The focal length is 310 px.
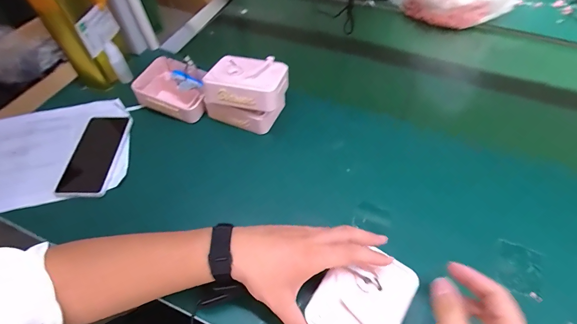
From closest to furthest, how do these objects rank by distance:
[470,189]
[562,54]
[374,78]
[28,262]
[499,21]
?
[28,262]
[470,189]
[562,54]
[499,21]
[374,78]

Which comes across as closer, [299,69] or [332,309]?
[332,309]

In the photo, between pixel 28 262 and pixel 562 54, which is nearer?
pixel 28 262

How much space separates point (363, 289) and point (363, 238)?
6.1 cm

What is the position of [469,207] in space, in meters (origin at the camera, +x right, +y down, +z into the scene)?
(0.311, 0.078, 0.539)

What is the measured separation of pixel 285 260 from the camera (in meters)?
0.36

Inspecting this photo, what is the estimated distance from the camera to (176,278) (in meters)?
0.36

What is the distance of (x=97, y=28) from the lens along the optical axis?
1.844ft

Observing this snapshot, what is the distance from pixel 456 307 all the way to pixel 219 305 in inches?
10.46

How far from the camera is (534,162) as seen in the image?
0.73 meters

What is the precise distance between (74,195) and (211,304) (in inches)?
11.33

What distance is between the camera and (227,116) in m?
0.55

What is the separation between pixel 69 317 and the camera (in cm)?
35.5

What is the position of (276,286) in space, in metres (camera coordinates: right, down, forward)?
(-0.014, 0.142, 0.357)

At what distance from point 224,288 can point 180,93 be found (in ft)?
1.16

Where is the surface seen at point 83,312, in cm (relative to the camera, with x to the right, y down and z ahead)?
(-23.1, 17.0, 35.4)

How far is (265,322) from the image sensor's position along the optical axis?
387 millimetres

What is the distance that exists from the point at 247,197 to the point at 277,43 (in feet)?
1.47

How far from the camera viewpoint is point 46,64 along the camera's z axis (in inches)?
45.83

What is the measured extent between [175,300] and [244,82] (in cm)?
32.5

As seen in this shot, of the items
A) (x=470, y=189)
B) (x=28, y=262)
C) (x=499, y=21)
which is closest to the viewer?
(x=28, y=262)

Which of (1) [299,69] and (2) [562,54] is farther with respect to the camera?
(1) [299,69]

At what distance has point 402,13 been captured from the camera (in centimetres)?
83.8
